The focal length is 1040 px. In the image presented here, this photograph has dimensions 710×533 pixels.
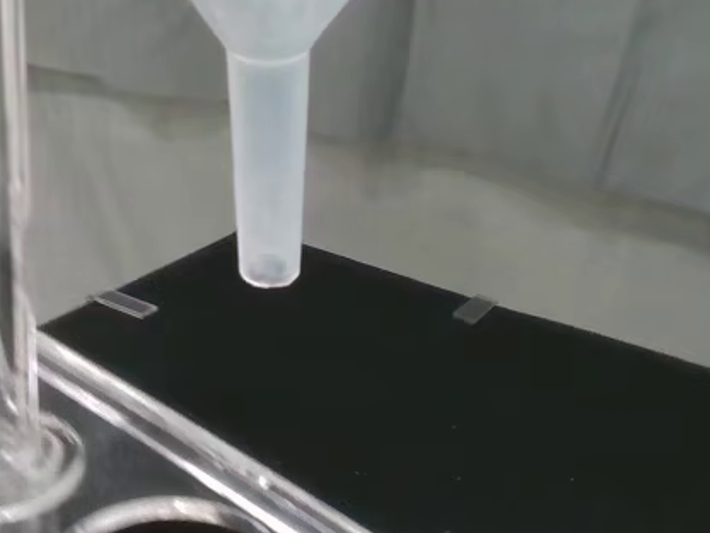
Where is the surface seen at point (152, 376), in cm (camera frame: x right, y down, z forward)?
(-12.3, 6.7, 63.4)

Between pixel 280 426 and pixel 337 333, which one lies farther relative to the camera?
pixel 337 333

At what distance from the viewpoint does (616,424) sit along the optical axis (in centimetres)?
63.5

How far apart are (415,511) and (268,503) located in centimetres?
7.5

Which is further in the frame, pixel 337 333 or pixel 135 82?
pixel 135 82

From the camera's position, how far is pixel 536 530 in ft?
1.75

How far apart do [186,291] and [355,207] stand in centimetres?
52.9

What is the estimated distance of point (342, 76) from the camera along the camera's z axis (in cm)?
116.9

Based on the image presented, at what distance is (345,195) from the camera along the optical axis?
1.26m

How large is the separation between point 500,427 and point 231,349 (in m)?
0.18

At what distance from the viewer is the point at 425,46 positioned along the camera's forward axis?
1113 millimetres

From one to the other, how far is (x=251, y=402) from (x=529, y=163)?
585mm

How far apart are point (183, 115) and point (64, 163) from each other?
0.834 ft

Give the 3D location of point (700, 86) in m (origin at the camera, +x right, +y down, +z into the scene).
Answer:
(0.326, -0.170, 0.985)

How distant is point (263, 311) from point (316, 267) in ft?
0.30

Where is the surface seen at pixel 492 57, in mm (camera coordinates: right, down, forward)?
(142, -217, 1078)

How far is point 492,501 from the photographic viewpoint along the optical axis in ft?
1.81

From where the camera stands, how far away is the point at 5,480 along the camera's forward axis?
0.52 metres

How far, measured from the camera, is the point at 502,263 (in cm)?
118.6

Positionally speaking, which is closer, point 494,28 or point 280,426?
point 280,426

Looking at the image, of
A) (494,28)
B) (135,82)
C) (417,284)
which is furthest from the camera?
(135,82)

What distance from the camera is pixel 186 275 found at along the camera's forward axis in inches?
30.32

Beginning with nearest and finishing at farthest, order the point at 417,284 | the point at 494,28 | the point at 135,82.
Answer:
the point at 417,284
the point at 494,28
the point at 135,82
